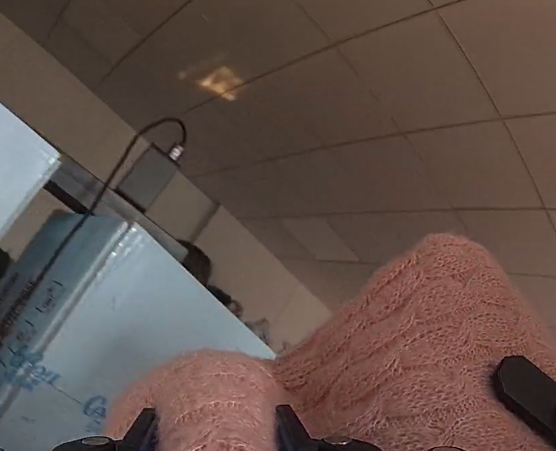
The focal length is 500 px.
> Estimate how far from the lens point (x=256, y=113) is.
It's 3.110 meters away.
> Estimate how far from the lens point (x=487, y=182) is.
It's 2.466 meters away.
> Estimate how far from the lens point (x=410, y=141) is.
It's 2.566 meters away.
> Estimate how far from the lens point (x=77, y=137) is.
It's 3.847 meters away.
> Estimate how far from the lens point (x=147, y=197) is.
It's 0.468 meters away.
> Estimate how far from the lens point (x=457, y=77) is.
It's 2.051 meters away.
